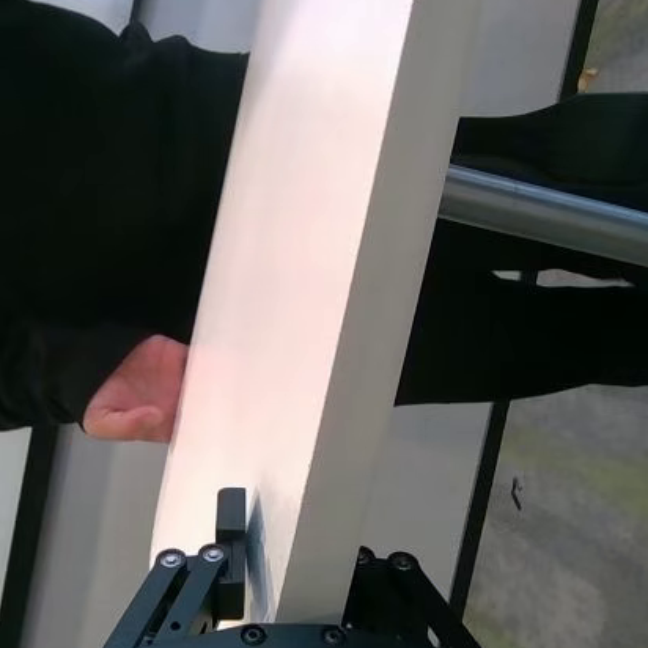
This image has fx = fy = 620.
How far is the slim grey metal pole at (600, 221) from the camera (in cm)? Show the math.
True size ≈ 2.7 cm
Endpoints: (593, 254), (605, 204)
Size in pixels = √((605 − 593)² + (254 − 204)²) = 51 px
Depth = focal length × true size / size in pixels = 620 × 2.7 / 51 = 32.8 cm
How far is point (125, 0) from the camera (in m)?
1.238
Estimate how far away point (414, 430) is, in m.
1.477
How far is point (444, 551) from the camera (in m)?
1.512
